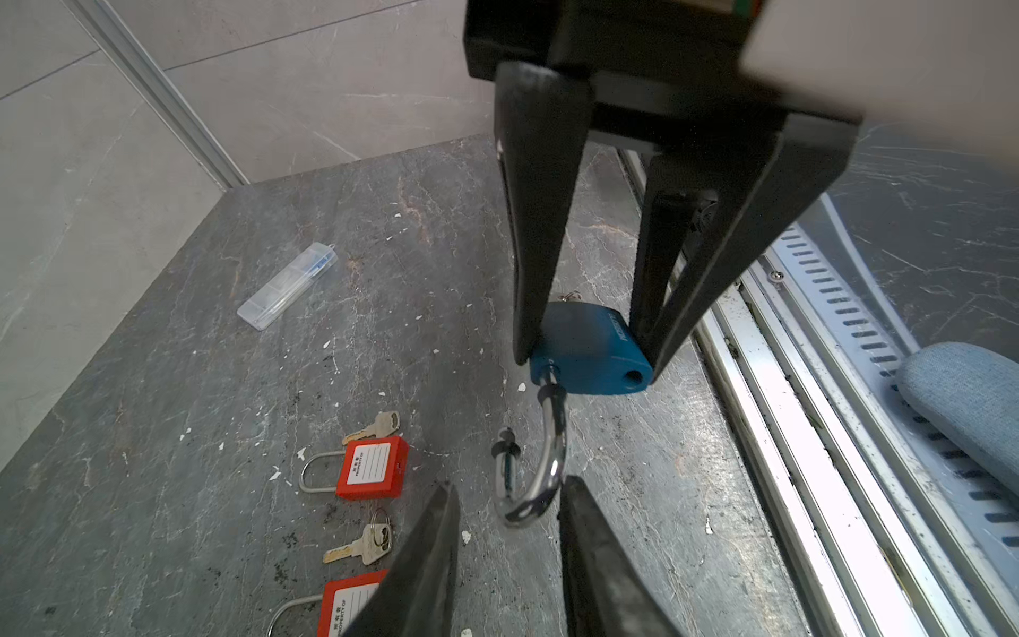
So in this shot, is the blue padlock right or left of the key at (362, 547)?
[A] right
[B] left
[A] right

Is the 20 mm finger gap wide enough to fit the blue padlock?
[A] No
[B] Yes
[A] No

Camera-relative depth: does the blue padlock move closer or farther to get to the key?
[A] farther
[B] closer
[A] farther

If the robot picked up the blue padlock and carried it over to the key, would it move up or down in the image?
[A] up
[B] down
[B] down

